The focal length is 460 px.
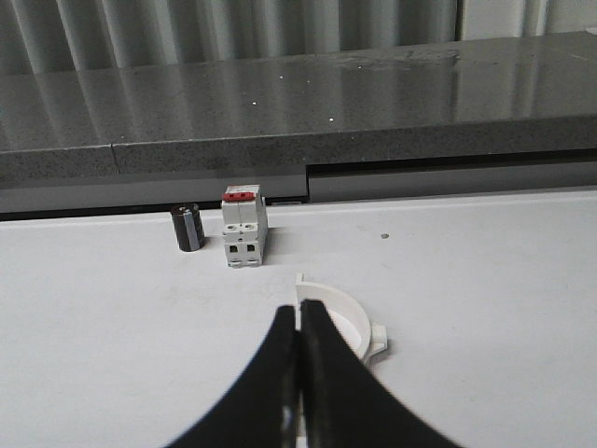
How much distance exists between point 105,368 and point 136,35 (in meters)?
0.923

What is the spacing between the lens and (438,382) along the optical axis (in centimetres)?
32.4

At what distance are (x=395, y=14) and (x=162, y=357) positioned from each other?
2.978 ft

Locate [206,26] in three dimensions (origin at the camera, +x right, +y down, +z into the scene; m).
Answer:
(-0.204, -0.429, 1.063)

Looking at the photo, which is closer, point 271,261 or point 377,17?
point 271,261

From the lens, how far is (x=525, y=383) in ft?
1.042

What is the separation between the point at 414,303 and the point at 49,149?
0.454m

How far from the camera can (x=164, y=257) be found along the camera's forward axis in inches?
19.74

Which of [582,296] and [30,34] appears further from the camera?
[30,34]

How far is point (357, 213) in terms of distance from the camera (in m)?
0.555

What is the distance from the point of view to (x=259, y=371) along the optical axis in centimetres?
8.1

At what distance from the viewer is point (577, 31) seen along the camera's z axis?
3.322 ft

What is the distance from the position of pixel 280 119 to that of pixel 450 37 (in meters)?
0.647

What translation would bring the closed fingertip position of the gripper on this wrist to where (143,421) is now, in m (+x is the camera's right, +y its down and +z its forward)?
(-0.107, 0.110, 0.199)

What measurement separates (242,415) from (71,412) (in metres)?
0.319

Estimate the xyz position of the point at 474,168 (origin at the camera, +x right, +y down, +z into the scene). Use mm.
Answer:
(218, -55, 563)

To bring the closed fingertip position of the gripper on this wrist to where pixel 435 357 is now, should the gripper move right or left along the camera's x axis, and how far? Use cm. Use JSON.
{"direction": "right", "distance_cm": 10.1}

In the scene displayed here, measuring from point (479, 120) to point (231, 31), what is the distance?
0.705m

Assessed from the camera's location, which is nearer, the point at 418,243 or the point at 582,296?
the point at 582,296

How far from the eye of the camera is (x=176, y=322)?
40.3 centimetres

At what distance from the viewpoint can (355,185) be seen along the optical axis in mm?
582

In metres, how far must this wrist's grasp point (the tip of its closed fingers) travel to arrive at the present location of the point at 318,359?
0.031

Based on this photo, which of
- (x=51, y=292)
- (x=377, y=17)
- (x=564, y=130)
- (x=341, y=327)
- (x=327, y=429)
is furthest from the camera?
(x=377, y=17)

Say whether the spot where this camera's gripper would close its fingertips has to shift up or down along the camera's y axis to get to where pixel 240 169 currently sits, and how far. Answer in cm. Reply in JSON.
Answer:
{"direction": "up", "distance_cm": 8.6}

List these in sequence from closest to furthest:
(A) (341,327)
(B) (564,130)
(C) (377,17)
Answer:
(A) (341,327) → (B) (564,130) → (C) (377,17)

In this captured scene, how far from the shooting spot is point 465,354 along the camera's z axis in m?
0.345

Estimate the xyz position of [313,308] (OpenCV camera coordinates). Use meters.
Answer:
(0.004, 0.022, 0.108)
